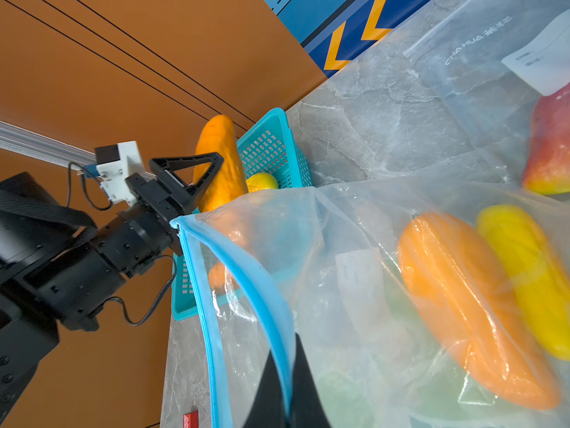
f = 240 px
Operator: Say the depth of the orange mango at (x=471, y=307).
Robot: Roughly 0.19 metres.
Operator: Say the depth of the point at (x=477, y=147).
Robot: Roughly 0.28 metres.
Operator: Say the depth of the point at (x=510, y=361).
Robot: Roughly 0.17 metres.
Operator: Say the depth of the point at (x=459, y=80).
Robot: Roughly 0.31 metres.
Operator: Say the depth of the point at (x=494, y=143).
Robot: Roughly 0.27 metres.
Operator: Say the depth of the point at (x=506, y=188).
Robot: Roughly 0.25 metres.
